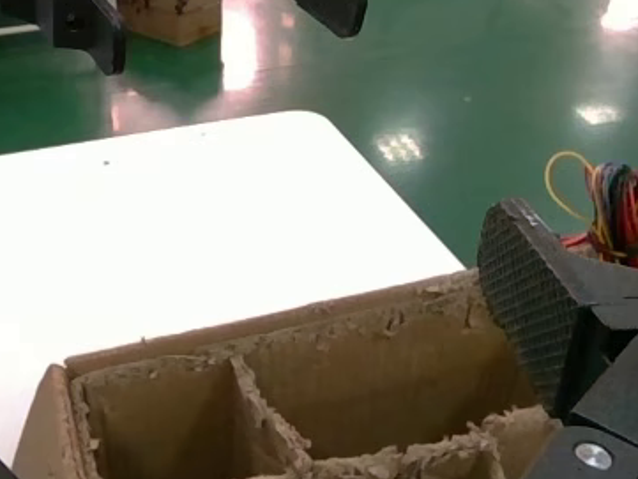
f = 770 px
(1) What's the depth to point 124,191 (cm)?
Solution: 101.3 cm.
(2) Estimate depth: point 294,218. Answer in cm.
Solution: Estimated at 100.0 cm.
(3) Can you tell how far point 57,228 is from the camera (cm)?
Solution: Maybe 93.7 cm.
